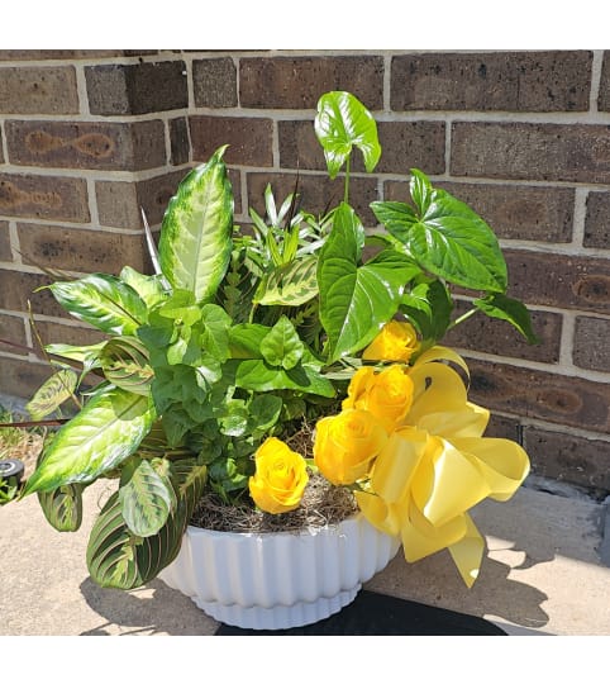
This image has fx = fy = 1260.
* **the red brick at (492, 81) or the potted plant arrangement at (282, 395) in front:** the potted plant arrangement
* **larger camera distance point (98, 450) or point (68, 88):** point (68, 88)
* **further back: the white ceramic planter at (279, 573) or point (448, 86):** point (448, 86)
